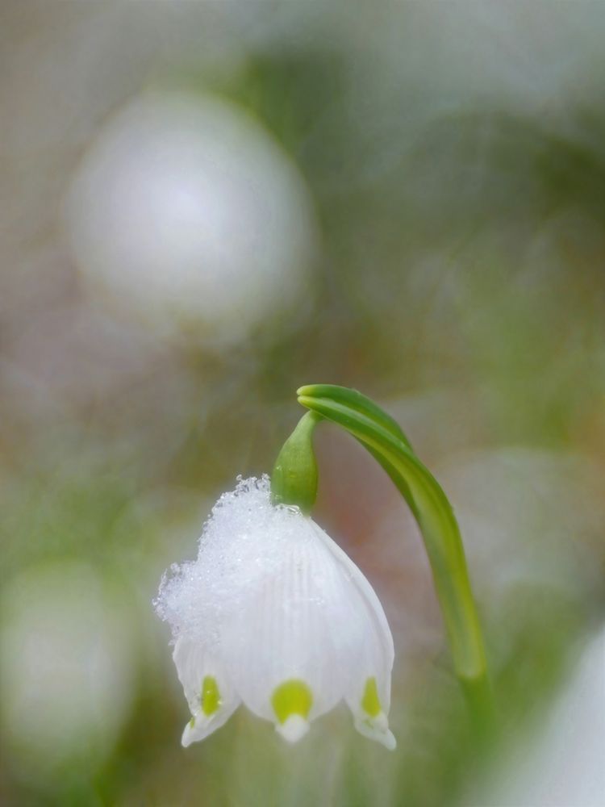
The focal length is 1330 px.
1. How far away from the viewer does the white flower near x=277, y=624 sit? A rough figure will do. Reply in plain English.
120mm or so.
2. What is the distance between the camera and the green bud sheath? A rough figure will do. Reply in plain English.
Approximately 126mm.
3. please estimate depth for the white petal near x=307, y=627
A rough figure will do. Reply in plain English.
Approximately 120mm.
4. how far away is the green stem near x=429, y=527 from the camera in this shot
A rough figure will do. Reply in plain English.
I'd say 128mm.
5. What's the 3D distance the white petal near x=307, y=627 to the spot at pixel x=444, y=545? A rough figure will do. Reply in plain English.
17mm or so.
6. Looking at this photo, what's the depth of the spot at pixel x=444, y=545? A rough figure will do. Reply in plain English.
Estimated at 128mm.
7. Find the depth of the spot at pixel x=214, y=595. A rough figure will do. Reply in plain English.
Close to 122mm.
